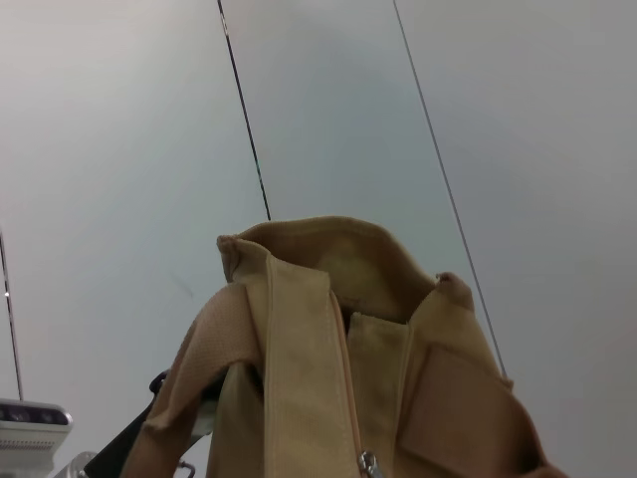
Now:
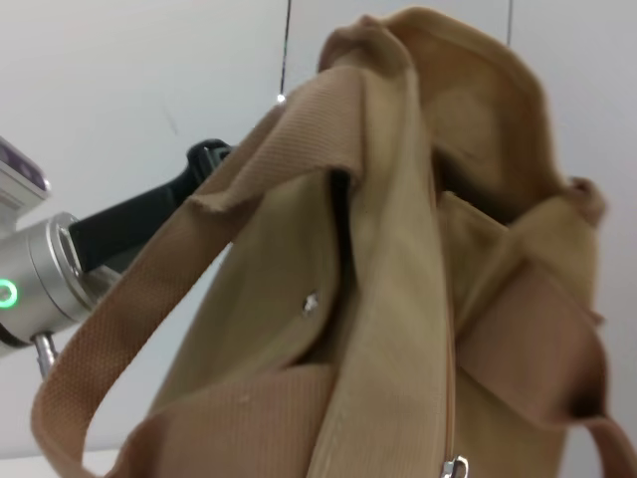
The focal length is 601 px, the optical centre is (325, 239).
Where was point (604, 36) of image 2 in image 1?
[513, 111]
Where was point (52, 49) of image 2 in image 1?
[70, 268]
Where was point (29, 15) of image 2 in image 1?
[43, 248]
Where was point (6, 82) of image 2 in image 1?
[40, 310]
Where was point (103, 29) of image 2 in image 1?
[106, 235]
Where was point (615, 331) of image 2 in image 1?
[617, 361]
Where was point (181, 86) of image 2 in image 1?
[185, 255]
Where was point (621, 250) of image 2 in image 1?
[594, 287]
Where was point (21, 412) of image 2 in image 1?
out of view
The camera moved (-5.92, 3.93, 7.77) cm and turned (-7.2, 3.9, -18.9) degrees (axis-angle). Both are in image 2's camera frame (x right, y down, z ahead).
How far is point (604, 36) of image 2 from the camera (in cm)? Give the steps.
In image 1: (513, 111)
Lens distortion: small
Without the rotation = (513, 111) rotated by (7.2, -3.9, 18.9) degrees = (518, 97)
Parallax in x = 518 - 604 = -86 px
Pixels from centre = 518 - 325 = 193 px
Depth = (focal length * move right - pixels from centre * move ahead) / parallax = (601 * (-5.92) - 193 * 7.77) / (-86) = (-3557.92 - 1499.61) / (-86) = -5057.53 / (-86) = 58.8 cm
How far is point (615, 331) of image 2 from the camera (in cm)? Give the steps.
In image 1: (617, 361)
Lens distortion: small
Without the rotation = (617, 361) rotated by (7.2, -3.9, 18.9) degrees = (522, 359)
Parallax in x = 522 - 615 = -93 px
Pixels from centre = 522 - 325 = 197 px
Depth = (focal length * move right - pixels from centre * move ahead) / parallax = (601 * (-5.92) - 197 * 7.77) / (-93) = (-3557.92 - 1530.69) / (-93) = -5088.61 / (-93) = 54.7 cm
